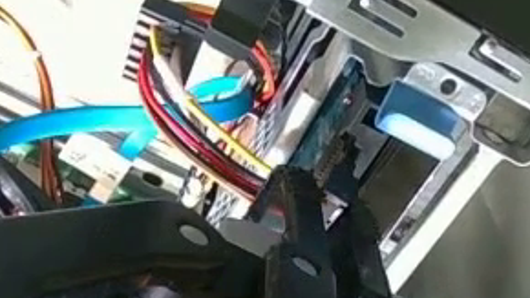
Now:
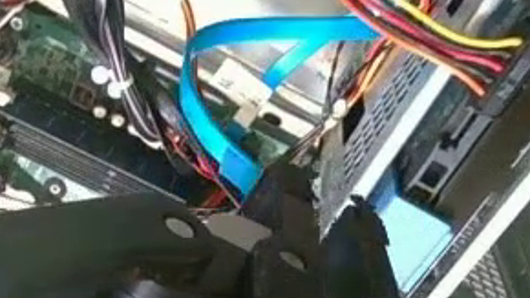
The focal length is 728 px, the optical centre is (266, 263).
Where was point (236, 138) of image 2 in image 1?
hidden
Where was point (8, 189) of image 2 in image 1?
out of view
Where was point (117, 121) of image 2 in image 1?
out of view
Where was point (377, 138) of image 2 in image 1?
hidden
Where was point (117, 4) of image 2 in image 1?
out of view
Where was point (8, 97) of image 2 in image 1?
out of view
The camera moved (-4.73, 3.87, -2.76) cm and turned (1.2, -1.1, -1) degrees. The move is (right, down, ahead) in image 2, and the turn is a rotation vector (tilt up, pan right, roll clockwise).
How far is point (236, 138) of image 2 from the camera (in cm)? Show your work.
In image 1: hidden, so can't triangulate
Depth ≈ 30.6 cm
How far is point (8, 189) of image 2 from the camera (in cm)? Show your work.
In image 1: out of view, so can't triangulate
Depth ≈ 37.7 cm
